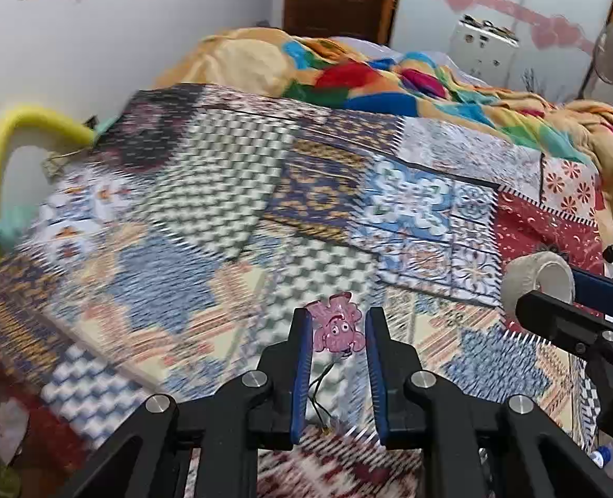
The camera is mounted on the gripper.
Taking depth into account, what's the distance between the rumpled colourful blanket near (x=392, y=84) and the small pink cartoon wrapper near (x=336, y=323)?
Roughly 0.578 m

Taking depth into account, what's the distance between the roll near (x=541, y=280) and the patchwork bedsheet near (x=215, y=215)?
Roughly 0.383 m

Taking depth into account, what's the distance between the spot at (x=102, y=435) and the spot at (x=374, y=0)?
Roughly 2.805 m

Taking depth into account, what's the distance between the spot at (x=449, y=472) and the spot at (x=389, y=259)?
Roughly 0.340 m

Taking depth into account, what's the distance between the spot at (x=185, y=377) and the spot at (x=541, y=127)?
Roughly 0.705 m

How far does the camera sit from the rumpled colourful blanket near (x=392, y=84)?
Roughly 0.551 m

